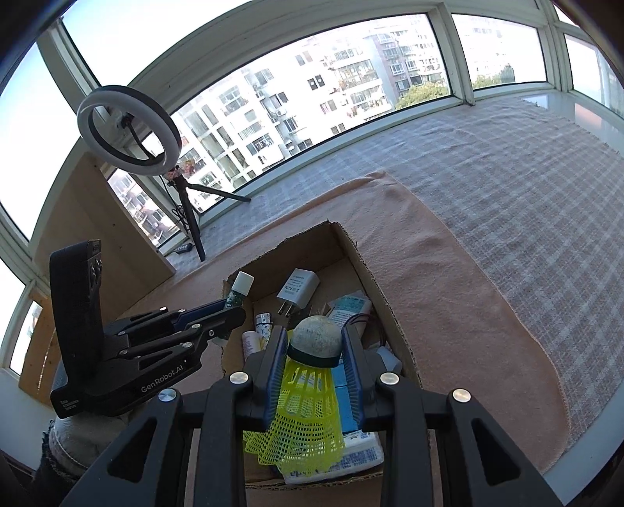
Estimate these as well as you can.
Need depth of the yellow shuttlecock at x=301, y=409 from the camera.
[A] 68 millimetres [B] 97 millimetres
[B]
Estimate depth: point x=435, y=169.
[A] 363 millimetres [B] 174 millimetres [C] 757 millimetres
[A]
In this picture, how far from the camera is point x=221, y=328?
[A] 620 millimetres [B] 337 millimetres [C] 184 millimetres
[C]
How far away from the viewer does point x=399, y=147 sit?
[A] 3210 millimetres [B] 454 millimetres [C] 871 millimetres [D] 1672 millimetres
[B]
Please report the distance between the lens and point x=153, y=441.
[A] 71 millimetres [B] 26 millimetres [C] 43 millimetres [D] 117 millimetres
[C]
